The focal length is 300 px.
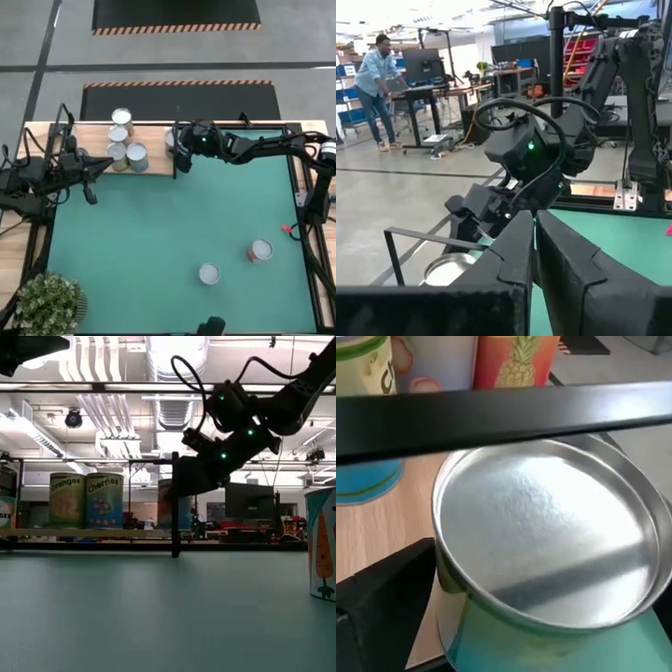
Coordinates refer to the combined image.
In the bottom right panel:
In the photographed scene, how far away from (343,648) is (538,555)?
50 mm

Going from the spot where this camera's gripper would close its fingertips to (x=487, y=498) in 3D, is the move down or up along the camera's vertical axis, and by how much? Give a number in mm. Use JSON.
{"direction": "up", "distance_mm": 20}

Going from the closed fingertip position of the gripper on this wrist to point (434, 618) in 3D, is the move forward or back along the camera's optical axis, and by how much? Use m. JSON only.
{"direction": "forward", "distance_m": 0.043}

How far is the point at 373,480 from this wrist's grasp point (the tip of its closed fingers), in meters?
0.122

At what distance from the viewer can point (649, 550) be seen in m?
0.095

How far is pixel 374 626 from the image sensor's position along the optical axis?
2.74 inches

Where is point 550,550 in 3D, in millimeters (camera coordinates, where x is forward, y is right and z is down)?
(86, 13, 13)

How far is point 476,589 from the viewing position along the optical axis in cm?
7.1

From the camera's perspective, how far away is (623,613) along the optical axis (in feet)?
0.256

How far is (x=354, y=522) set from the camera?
17.7 centimetres

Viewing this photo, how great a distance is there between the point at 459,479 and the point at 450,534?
19 mm

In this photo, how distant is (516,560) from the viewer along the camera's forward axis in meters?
0.082

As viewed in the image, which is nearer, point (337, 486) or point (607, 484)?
point (607, 484)

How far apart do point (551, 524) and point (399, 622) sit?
0.165 feet

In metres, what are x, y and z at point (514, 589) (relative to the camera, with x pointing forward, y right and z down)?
(0.077, 0.003, 0.022)

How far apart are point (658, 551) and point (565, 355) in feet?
7.965

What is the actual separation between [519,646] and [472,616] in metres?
0.015

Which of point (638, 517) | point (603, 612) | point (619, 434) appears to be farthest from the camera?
point (619, 434)

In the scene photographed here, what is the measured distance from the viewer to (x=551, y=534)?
3.51 inches

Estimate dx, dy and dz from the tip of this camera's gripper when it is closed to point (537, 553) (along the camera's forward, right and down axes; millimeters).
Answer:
(-24, -5, -4)

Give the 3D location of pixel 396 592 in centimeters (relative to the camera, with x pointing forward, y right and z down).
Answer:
(7.8, -2.7, 2.3)

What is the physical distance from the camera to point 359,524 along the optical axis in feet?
0.579

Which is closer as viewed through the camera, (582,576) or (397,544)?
(582,576)

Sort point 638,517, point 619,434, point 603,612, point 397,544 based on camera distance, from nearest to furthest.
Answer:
1. point 603,612
2. point 638,517
3. point 397,544
4. point 619,434

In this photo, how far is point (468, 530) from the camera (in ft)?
0.277

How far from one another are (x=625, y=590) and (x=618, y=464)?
4.5 cm

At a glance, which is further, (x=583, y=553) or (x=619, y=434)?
(x=619, y=434)
